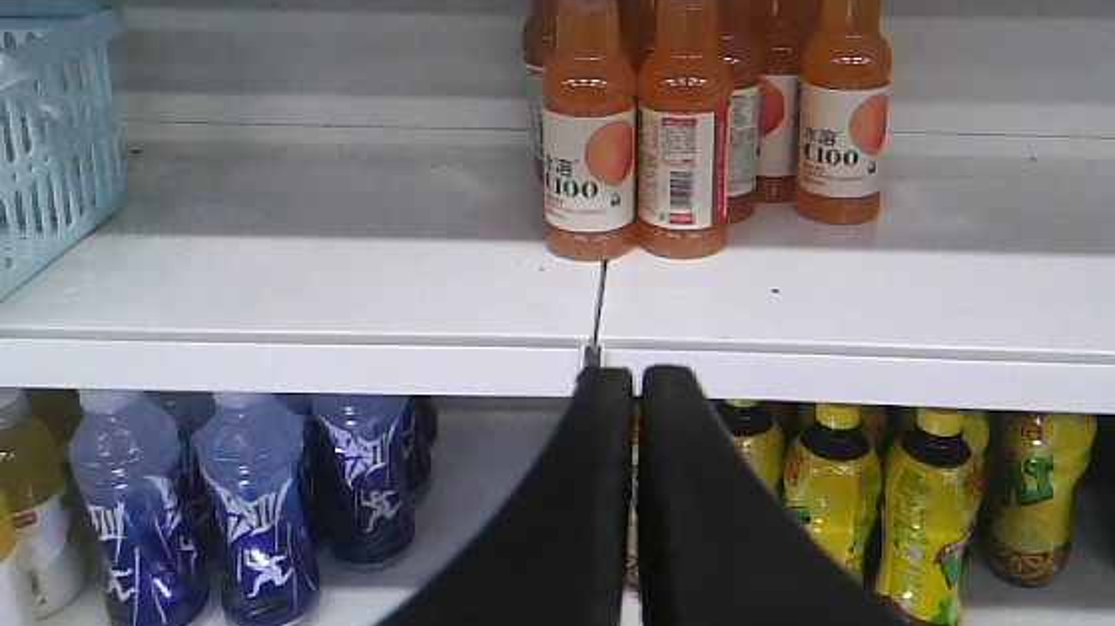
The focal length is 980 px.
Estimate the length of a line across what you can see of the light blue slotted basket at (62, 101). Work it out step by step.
Real span ≈ 18.6 cm
Edges: (62, 0), (62, 252)
Apparent span = 252 - 0 = 252 px
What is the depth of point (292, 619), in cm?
73.9
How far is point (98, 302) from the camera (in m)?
0.61
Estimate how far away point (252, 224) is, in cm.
72.5
